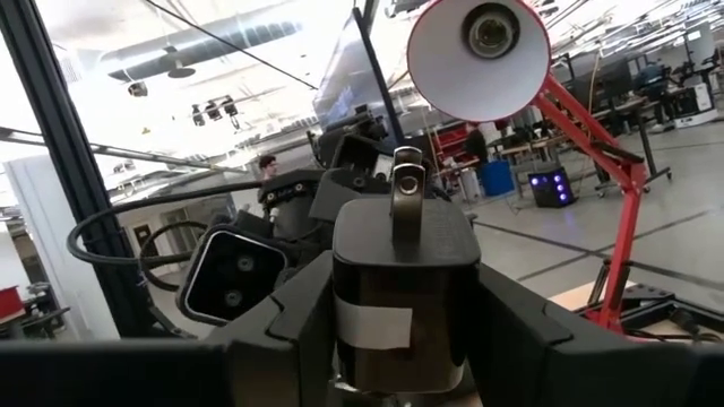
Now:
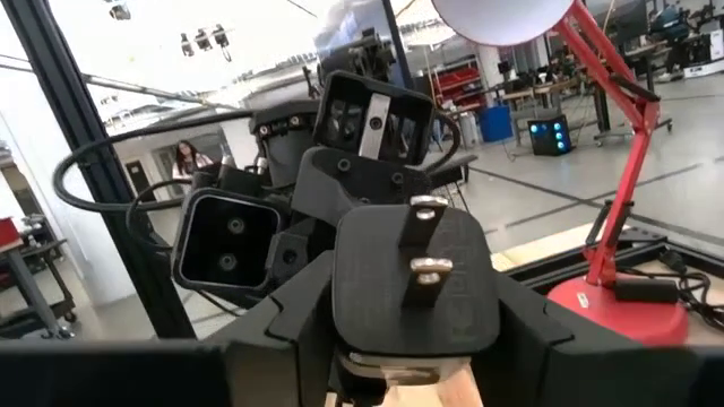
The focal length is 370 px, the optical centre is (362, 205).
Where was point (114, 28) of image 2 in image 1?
[130, 105]
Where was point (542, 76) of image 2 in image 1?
[537, 131]
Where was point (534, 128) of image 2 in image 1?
[535, 181]
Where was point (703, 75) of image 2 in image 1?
[694, 125]
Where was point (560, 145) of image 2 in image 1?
[562, 196]
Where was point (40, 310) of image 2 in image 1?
hidden
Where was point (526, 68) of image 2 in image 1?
[522, 124]
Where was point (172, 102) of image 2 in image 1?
[182, 167]
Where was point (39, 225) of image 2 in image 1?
[43, 293]
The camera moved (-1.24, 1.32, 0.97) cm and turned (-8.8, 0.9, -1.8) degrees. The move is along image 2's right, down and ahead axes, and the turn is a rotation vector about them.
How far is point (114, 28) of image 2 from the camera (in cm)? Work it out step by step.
In image 1: (130, 105)
Lens distortion: small
With the camera's turn undone = (130, 105) rotated by (8.8, -0.9, 1.8) degrees = (112, 31)
Disparity in y = 31 - 28 = 3 px, too small to triangulate
Depth: about 374.3 cm
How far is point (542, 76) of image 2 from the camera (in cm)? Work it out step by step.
In image 1: (537, 131)
Lens distortion: small
With the camera's turn undone = (537, 131) rotated by (8.8, -0.9, 1.8) degrees = (540, 76)
Disparity in x = 540 - 542 = -2 px, too small to triangulate
Depth: about 523.4 cm
